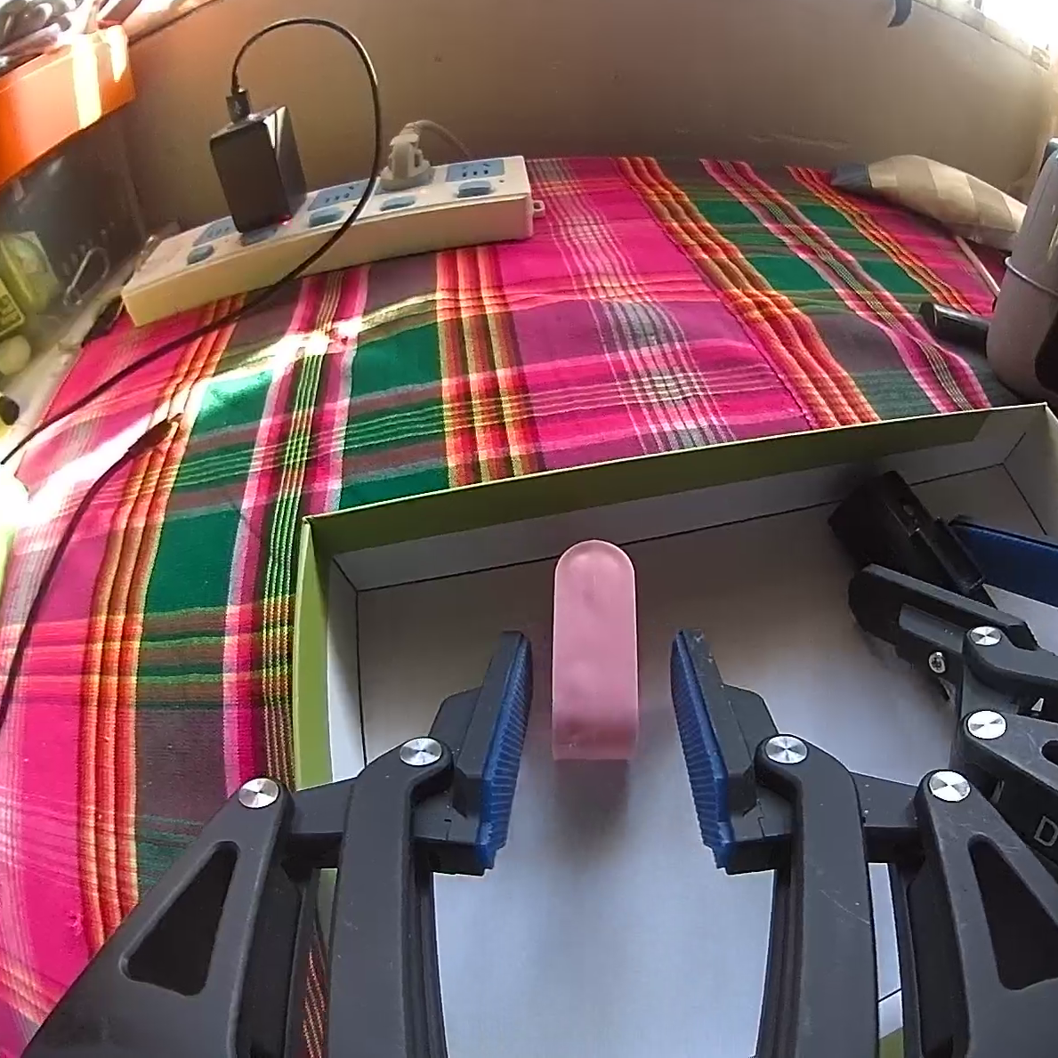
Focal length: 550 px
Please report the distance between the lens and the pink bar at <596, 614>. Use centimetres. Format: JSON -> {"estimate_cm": 11.3}
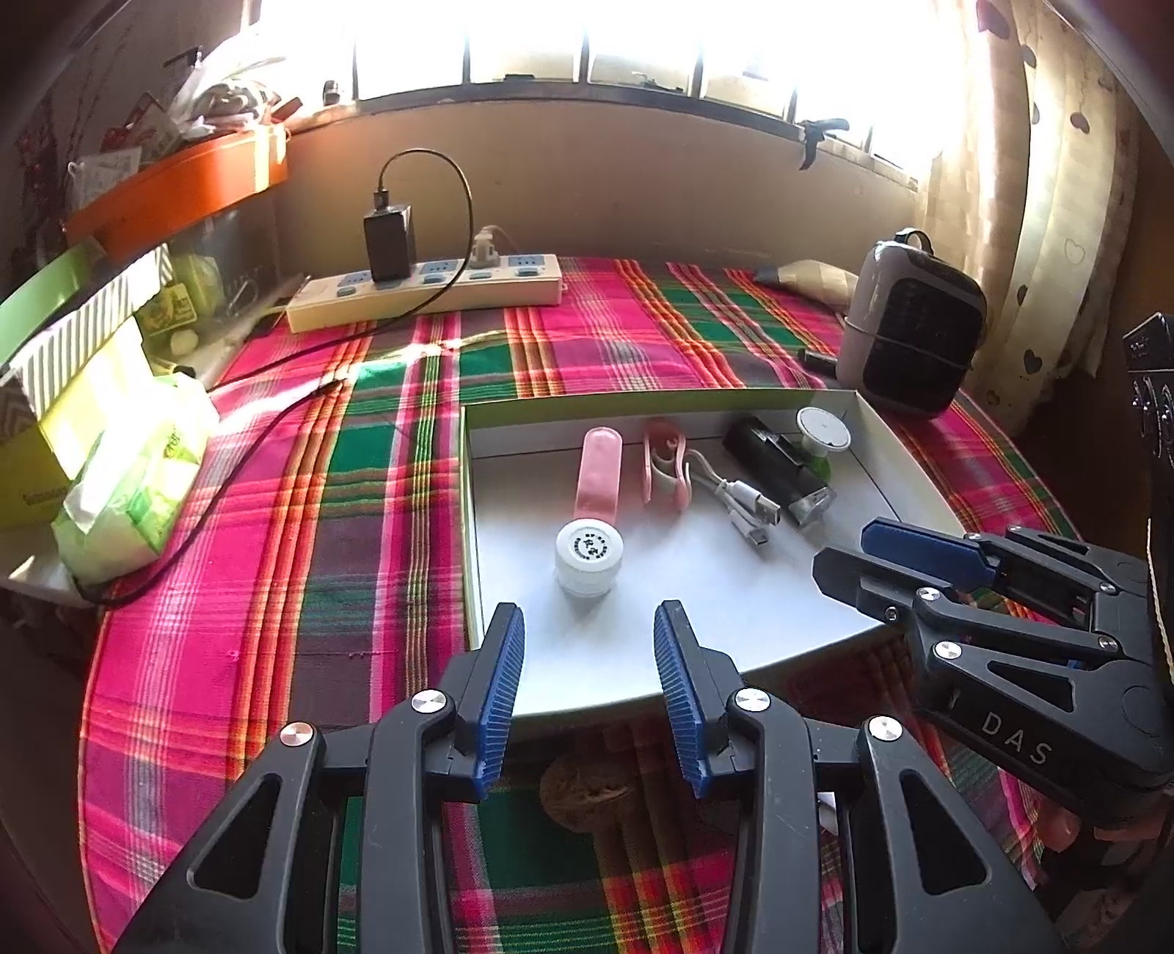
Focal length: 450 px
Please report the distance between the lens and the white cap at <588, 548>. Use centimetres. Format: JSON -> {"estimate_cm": 17.4}
